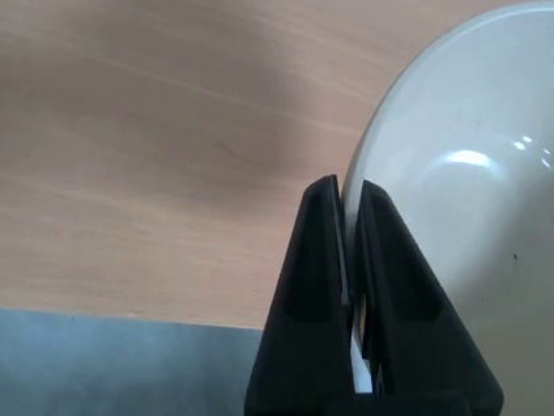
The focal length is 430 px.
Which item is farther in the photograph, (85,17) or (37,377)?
(37,377)

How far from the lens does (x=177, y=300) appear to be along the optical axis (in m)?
0.256

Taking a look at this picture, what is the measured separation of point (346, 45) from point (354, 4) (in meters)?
0.039

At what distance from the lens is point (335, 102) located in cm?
32.1

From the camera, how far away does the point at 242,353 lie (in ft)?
3.368

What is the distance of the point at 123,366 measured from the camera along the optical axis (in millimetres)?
933

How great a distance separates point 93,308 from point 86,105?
118 millimetres

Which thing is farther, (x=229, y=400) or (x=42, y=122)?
(x=229, y=400)

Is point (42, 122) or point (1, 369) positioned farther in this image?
point (1, 369)

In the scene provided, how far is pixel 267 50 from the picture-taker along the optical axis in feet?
1.025

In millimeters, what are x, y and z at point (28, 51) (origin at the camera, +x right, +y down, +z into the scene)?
(-143, -90, 259)

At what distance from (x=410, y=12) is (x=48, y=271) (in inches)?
13.22

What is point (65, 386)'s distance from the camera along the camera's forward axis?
88.8cm

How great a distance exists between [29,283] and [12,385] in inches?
31.06

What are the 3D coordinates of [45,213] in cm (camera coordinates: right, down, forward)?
(-12.6, 0.3, 24.4)

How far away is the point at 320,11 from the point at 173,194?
18.8cm

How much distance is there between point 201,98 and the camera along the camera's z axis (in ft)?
0.944

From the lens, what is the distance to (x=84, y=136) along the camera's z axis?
25.9 centimetres

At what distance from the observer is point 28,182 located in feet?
0.802

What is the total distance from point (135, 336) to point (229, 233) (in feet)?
2.570

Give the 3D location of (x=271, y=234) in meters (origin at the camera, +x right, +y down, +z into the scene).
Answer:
(-0.003, 0.018, 0.282)
